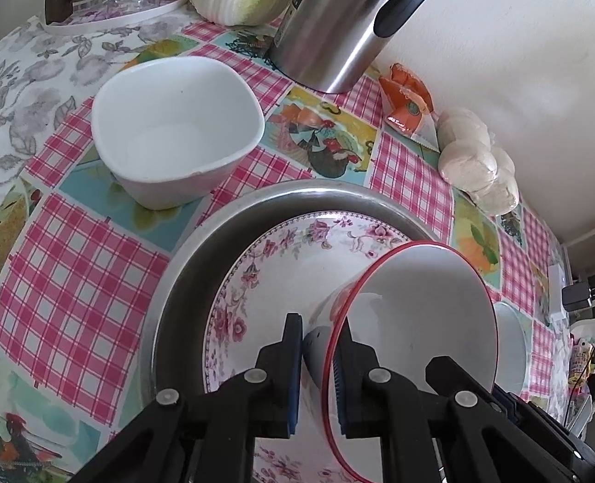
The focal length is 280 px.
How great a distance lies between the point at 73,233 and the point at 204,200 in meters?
0.10

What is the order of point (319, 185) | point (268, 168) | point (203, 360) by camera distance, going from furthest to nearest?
point (268, 168) > point (319, 185) > point (203, 360)

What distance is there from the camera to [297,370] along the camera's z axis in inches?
3.35

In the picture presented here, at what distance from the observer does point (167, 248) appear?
18.1 cm

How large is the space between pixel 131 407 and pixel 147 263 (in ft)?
0.32

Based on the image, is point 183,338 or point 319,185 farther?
point 319,185

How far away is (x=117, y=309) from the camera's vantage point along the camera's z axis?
0.15 m

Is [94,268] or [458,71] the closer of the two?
[94,268]

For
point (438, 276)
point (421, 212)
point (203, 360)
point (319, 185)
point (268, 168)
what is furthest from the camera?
point (421, 212)

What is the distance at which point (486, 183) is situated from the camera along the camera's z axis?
0.31 metres

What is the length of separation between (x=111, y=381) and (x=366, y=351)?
15.6 centimetres

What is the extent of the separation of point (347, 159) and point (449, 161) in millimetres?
144

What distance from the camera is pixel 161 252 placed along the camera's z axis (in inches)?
7.01

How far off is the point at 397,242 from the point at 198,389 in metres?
0.15

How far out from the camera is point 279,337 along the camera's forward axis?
157 millimetres

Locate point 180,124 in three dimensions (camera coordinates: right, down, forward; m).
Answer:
(-0.101, -0.100, 0.214)

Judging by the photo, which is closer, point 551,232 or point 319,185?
point 319,185

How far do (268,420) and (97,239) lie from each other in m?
0.17

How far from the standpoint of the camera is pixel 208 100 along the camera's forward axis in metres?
0.20

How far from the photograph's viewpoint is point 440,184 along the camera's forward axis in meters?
0.33

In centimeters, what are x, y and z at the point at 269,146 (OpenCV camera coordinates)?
(-2.6, -8.5, 24.3)

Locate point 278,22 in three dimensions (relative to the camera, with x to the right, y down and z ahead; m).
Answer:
(-0.036, -0.346, 0.348)

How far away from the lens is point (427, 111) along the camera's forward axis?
0.32 meters
